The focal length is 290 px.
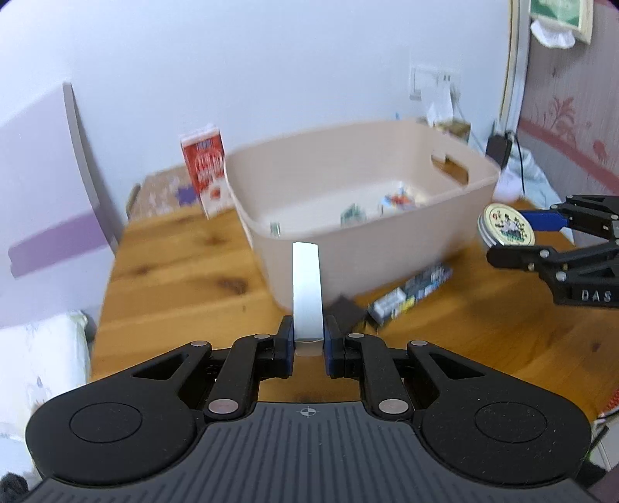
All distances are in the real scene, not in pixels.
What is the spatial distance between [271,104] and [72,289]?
2.211 ft

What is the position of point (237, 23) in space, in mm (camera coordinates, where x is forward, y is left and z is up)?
(425, 143, 459)

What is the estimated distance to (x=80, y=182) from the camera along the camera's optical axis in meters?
0.446

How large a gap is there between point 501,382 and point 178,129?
660mm

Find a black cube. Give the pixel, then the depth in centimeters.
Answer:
(346, 309), 26.0 centimeters

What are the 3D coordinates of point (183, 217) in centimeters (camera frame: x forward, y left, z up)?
(44.1, 20.7, 6.1)

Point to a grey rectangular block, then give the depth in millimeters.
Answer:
(307, 288), 136 millimeters

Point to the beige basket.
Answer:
(387, 255)

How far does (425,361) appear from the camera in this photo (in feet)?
0.265

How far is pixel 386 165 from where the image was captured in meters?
0.435

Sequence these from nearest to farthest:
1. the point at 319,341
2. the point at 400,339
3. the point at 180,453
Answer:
the point at 180,453 → the point at 319,341 → the point at 400,339

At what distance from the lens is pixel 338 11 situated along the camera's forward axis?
1.480 feet

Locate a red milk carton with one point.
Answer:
(205, 172)

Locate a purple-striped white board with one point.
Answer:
(46, 201)

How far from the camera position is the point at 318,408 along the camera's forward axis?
0.062 metres

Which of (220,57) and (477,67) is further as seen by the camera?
(477,67)

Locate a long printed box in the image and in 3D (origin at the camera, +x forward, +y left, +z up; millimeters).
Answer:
(412,296), at (275, -103, -42)

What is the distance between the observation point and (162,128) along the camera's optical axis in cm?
52.4

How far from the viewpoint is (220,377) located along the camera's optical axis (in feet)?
0.241

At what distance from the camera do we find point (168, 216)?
44.7cm

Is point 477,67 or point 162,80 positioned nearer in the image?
point 162,80

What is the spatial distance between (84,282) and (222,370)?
0.725m

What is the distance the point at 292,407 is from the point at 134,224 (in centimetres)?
49.6
